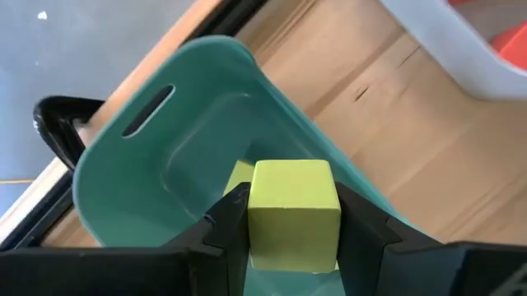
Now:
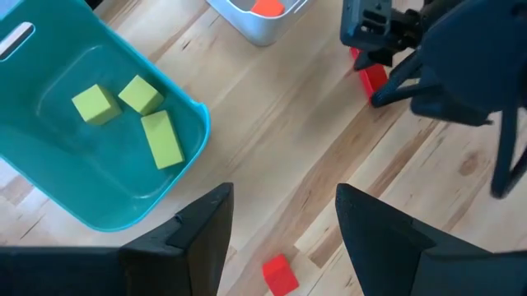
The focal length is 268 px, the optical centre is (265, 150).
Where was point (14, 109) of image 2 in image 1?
[143, 182]
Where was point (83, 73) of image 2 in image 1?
[219, 129]
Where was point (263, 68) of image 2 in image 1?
[480, 135]
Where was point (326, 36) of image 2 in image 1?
out of view
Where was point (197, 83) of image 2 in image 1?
[374, 152]
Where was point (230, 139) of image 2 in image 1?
hidden
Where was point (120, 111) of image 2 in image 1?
hidden
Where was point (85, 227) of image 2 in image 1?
out of view
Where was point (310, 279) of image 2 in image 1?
out of view
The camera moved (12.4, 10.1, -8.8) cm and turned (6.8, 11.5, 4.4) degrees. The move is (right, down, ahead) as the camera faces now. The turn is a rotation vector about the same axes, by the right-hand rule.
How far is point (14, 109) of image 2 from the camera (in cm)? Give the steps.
Match in image 1: (143, 182)
Lens distortion: small
With the camera's turn undone = (143, 182) rotated by (-6.8, -11.5, -4.4) degrees = (71, 234)
Shift in y = 234 − 109 = 125 px
Pixels from centre = 234 − 150 = 84 px
Depth = (focal length × move down − pixels from centre × move ahead) / shift = (268 × 10.1 − 84 × (-8.8)) / 125 = (2706.8 − (-739.2)) / 125 = 3446 / 125 = 27.6 cm
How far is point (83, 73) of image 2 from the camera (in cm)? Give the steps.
Match in image 1: (219, 129)
Lens distortion: small
With the camera's turn undone = (219, 129) rotated by (-6.8, -11.5, -4.4) degrees = (161, 167)
Shift in y = 167 − 73 = 94 px
Pixels from centre = 167 − 150 = 17 px
Depth = (focal length × move down − pixels from centre × move ahead) / shift = (268 × 10.1 − 17 × (-8.8)) / 94 = (2706.8 − (-149.6)) / 94 = 2856.4 / 94 = 30.4 cm
